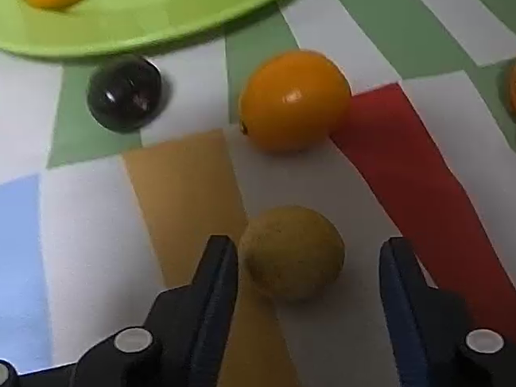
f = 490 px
1. In which direction, rightward or leftward from the camera, would a sideways sweep of the dark fruit @ x=125, y=90 bring it into contact with the tan round fruit @ x=289, y=248?
Rightward
2. To tow the dark fruit @ x=125, y=90 toward the nearer side edge of the picture, do you pull it right?
No
